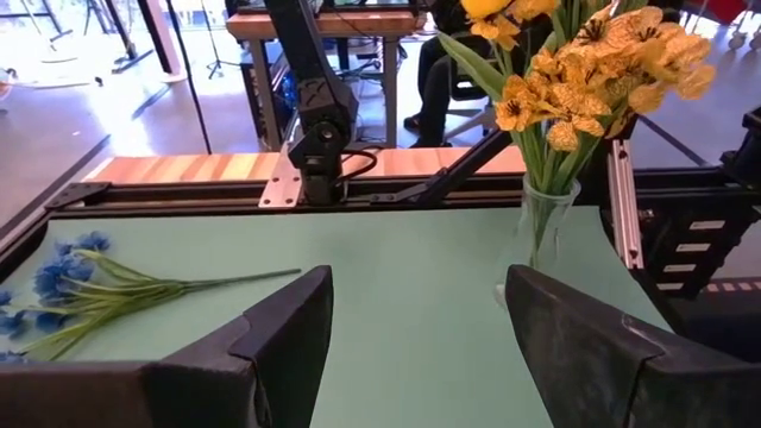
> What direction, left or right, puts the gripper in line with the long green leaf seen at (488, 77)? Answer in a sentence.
To bring the tool in line with the long green leaf seen at (488, 77), nudge it right.
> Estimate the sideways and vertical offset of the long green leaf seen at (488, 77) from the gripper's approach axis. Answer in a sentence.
In the gripper's own frame, pointing the fingers straight at the long green leaf seen at (488, 77) calls for a shift of 0.058 meters to the right and 0.056 meters up.
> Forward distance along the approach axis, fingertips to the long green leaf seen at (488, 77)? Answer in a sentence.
The long green leaf seen at (488, 77) lies ahead of the gripper tips, along the gripper axis, by 0.176 meters.
